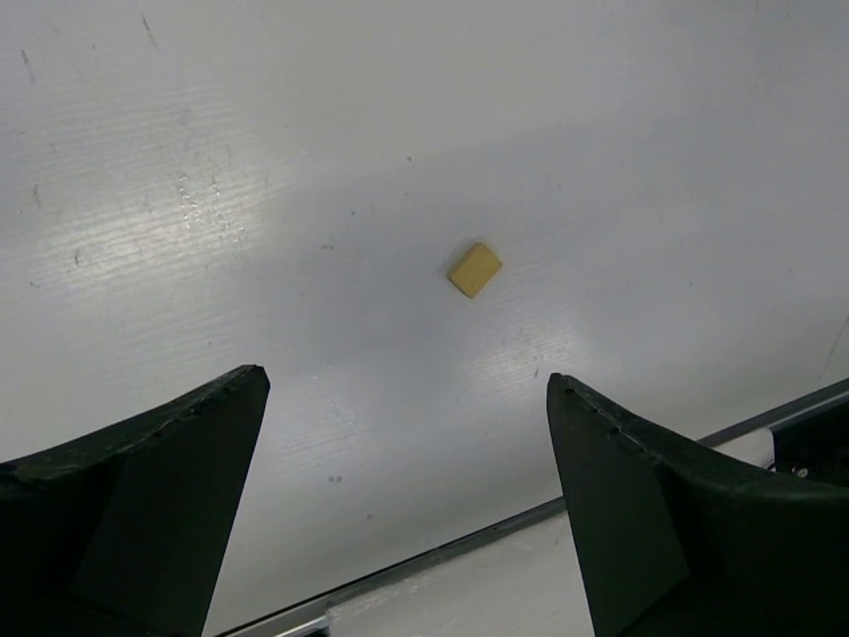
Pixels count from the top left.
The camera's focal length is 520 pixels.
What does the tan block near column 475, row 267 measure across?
2.4cm
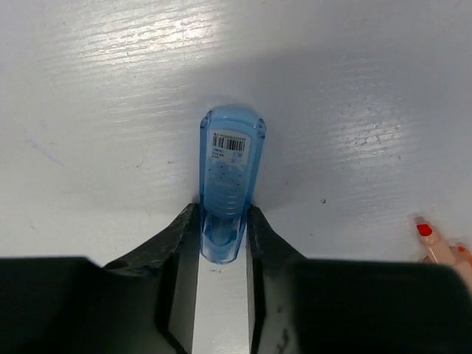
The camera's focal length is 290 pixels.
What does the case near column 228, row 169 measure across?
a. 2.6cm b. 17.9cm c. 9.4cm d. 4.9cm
a.
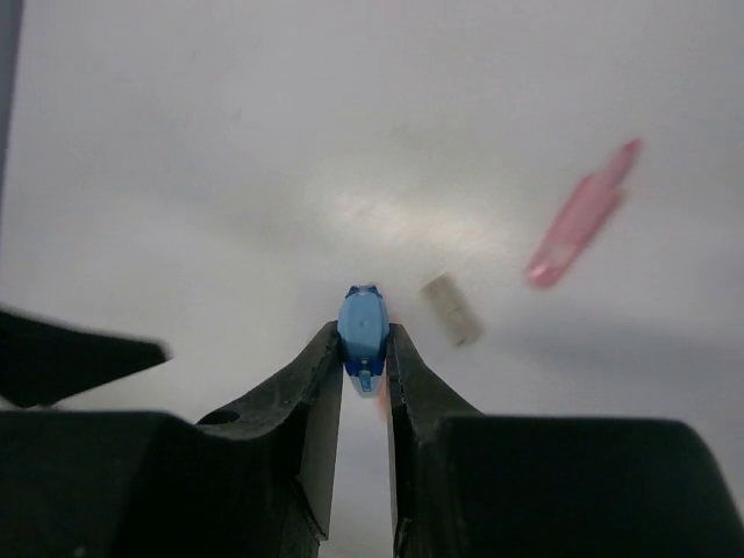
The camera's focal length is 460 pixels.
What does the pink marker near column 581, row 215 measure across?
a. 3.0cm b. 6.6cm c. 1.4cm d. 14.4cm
a.
